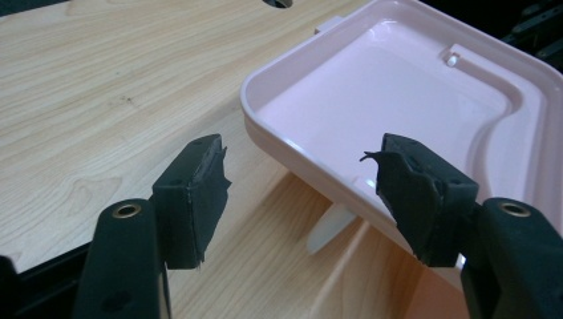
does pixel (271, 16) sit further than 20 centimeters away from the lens yes
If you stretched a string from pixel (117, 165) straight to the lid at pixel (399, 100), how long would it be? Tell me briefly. From pixel (117, 165) to the lid at pixel (399, 100) it is 21.0 centimeters.
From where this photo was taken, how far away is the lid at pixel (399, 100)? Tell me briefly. Seen from the camera, the lid at pixel (399, 100) lies at a depth of 21.2 centimeters.
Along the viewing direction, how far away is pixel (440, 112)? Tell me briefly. Pixel (440, 112) lies at roughly 21.2 centimeters from the camera.
